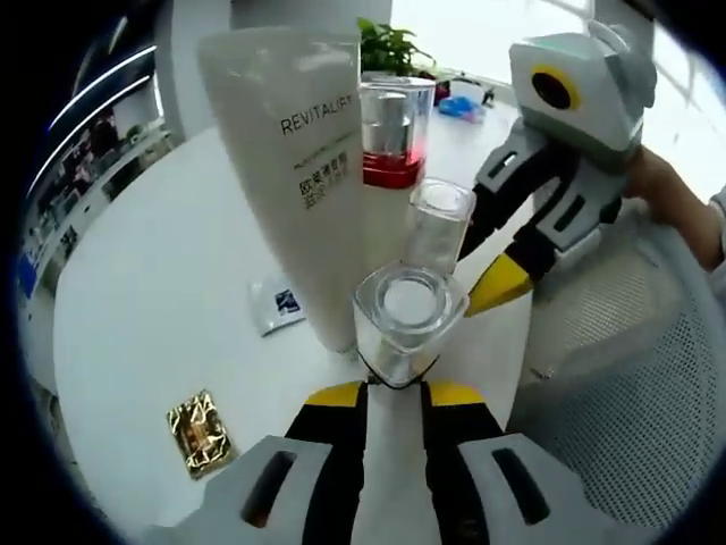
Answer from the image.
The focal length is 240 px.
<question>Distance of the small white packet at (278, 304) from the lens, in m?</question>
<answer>0.194 m</answer>
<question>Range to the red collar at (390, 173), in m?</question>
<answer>0.097 m</answer>
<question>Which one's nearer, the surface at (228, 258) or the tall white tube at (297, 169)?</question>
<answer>the tall white tube at (297, 169)</answer>
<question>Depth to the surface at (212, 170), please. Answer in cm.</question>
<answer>36.8 cm</answer>
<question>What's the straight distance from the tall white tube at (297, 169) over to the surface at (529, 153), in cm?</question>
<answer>13.8 cm</answer>
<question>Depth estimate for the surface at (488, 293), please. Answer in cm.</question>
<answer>12.4 cm</answer>
